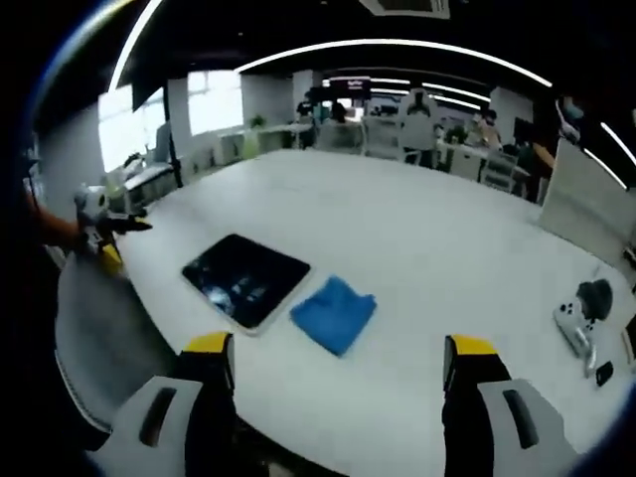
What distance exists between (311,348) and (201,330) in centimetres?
16.5

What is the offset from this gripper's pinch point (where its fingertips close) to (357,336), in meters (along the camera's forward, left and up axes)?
(0.124, -0.023, -0.064)

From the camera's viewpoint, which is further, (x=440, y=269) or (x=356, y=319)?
(x=440, y=269)

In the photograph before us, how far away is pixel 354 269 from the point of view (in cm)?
35.9

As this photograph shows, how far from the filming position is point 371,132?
1.816 metres

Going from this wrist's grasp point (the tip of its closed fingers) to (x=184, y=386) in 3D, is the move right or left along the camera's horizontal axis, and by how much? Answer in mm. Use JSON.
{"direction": "left", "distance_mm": 68}

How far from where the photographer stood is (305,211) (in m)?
0.542

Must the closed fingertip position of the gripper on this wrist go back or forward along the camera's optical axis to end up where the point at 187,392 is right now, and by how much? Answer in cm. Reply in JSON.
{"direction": "back", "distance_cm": 7.8}

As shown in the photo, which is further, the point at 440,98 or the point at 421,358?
the point at 440,98

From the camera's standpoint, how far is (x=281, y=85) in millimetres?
5030

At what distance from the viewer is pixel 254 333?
24.9 centimetres

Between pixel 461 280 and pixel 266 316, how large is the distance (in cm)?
33.7

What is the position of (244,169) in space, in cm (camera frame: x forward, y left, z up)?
(93.4, 42.5, 36.9)

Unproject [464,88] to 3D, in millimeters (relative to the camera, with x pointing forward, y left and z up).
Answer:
(3708, -3714, 4304)

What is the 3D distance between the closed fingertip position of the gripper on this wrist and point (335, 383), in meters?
0.127

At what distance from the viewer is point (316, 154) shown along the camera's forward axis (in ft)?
3.783

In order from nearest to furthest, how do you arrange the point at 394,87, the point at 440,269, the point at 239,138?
the point at 440,269 < the point at 239,138 < the point at 394,87

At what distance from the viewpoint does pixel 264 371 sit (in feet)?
0.685

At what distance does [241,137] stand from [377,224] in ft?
15.890

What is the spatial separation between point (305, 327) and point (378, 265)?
17.5 centimetres

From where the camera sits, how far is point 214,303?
0.926 feet

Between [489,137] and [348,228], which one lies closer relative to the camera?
[348,228]

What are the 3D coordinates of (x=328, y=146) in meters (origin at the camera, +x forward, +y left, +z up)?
(2.173, 0.025, 1.089)

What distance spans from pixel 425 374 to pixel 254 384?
0.672 ft

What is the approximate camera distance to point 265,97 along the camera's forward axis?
4804 mm

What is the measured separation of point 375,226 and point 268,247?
0.801 feet

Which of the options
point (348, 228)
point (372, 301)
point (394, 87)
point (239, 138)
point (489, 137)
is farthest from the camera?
point (394, 87)
